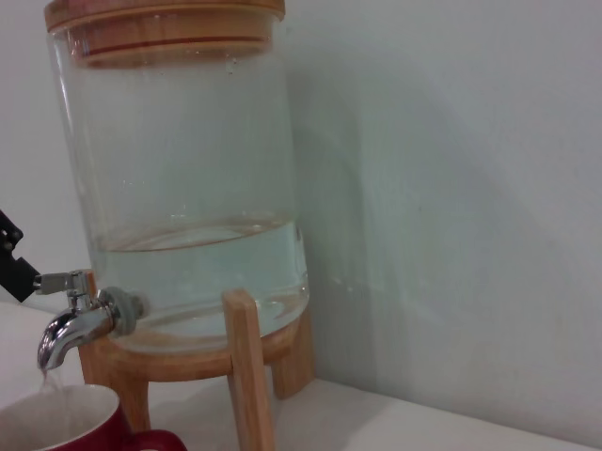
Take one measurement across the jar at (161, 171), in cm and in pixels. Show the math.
Actual span ≈ 14.2 cm
Opposite edges: (75, 179), (292, 161)
Span in the image = sqrt((292 - 75)^2 + (179 - 161)^2) = 218 px
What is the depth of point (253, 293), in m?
0.37
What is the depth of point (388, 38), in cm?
42.0
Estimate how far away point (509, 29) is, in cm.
37.1
